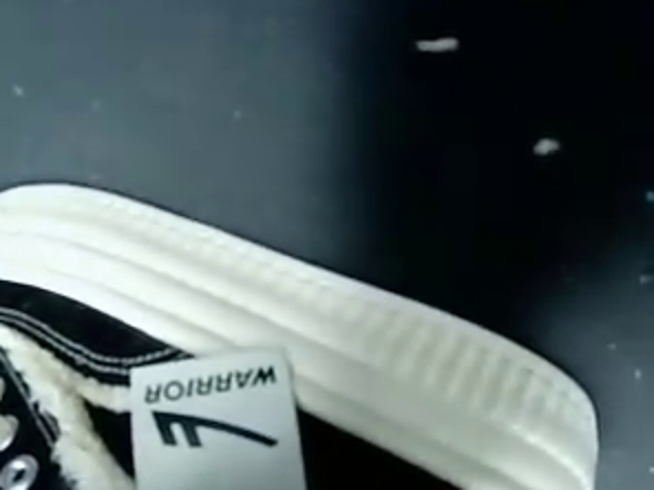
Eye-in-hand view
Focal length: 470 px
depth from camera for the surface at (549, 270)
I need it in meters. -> Roughly 0.085 m
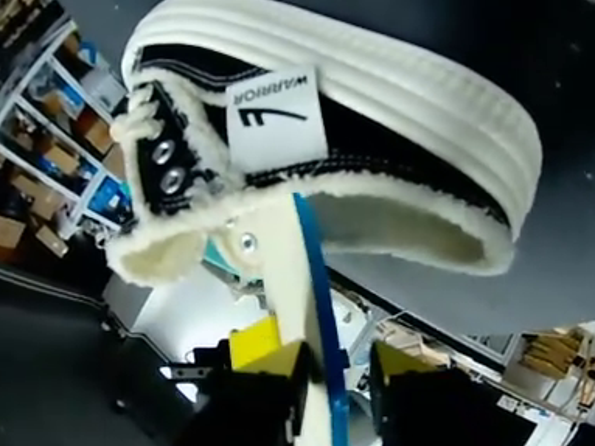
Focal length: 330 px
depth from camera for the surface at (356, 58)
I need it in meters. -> Roughly 0.103 m
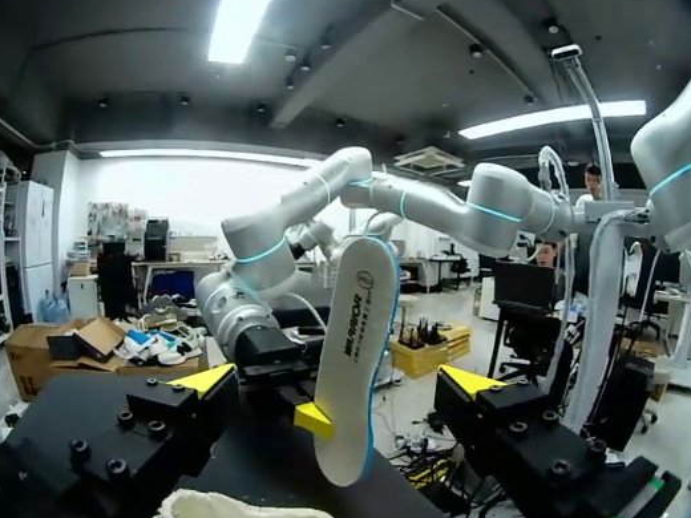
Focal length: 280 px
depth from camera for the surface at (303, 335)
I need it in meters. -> Roughly 2.198 m
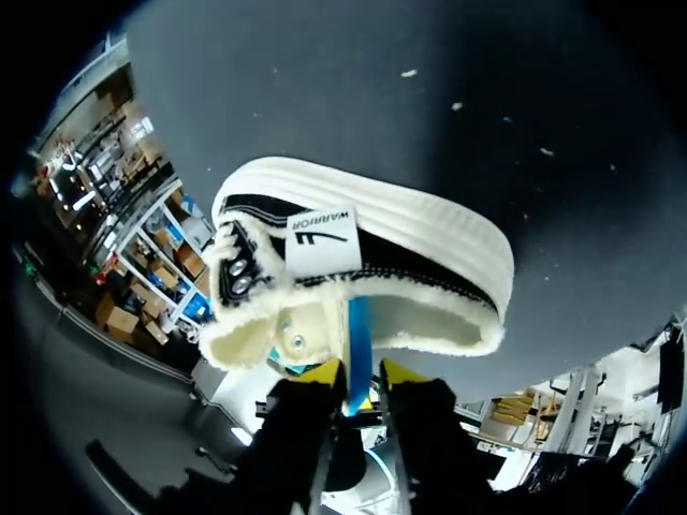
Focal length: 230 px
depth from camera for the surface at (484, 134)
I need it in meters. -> Roughly 0.066 m
